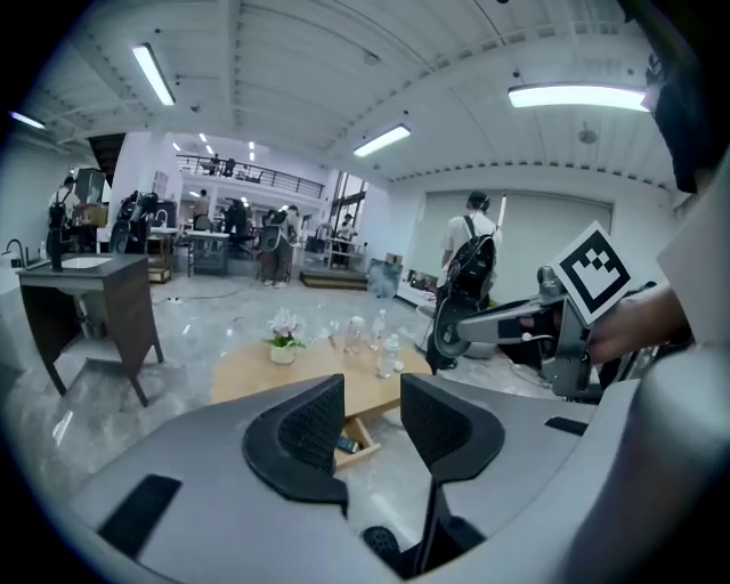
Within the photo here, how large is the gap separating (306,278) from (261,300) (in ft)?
3.920

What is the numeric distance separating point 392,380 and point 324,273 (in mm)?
3131

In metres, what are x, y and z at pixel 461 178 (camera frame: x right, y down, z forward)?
(1.677, -2.044, 2.620)

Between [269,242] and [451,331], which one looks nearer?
[451,331]

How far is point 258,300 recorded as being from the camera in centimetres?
213.5

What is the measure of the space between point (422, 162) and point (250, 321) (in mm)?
3734

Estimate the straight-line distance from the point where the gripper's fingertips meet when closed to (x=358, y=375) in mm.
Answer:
671

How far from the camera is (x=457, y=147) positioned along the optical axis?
2004 mm

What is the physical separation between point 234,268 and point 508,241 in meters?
4.861

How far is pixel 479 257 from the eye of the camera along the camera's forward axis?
1.022m

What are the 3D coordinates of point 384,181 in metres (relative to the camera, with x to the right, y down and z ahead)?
(0.385, -2.704, 3.895)

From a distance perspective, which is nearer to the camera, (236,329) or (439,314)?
(439,314)

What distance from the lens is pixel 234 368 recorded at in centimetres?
52.9

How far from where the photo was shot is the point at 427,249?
3448 mm

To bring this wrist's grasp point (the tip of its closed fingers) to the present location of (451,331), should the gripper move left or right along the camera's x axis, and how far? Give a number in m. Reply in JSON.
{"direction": "right", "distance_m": 0.609}

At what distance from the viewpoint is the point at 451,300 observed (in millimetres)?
1184

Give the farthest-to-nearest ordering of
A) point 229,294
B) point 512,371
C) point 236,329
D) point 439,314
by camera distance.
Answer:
point 229,294 > point 512,371 > point 236,329 > point 439,314

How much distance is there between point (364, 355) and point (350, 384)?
0.741ft

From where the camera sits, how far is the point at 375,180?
3780mm

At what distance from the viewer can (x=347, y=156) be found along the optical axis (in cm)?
306.9

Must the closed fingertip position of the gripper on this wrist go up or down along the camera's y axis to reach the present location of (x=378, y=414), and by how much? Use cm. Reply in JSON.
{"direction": "down", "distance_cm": 43.7}

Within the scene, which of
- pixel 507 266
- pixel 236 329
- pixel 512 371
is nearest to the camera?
pixel 236 329

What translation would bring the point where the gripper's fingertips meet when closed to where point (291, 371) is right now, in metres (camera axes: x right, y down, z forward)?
(-0.321, 0.273, 0.513)

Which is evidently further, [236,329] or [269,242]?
[269,242]

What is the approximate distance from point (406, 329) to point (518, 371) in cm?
161.2

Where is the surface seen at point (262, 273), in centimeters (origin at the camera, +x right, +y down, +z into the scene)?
(-192.5, -30.7, 283.1)

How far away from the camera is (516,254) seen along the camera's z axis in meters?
2.203
